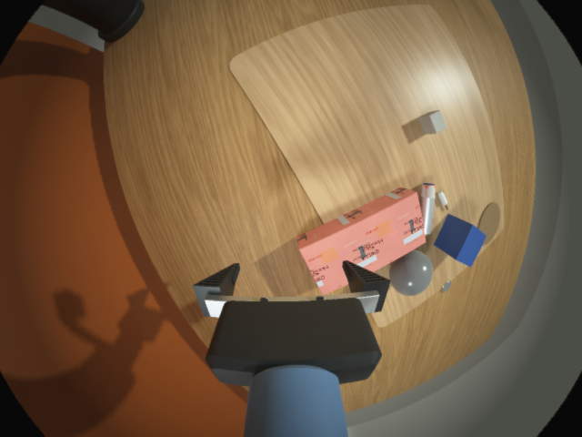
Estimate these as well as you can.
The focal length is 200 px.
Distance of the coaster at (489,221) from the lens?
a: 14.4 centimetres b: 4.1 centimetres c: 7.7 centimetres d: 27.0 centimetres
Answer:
d
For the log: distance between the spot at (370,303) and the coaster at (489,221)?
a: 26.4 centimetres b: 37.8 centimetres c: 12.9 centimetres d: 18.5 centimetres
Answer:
b
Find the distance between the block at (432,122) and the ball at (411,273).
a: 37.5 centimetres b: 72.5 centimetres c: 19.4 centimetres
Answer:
c
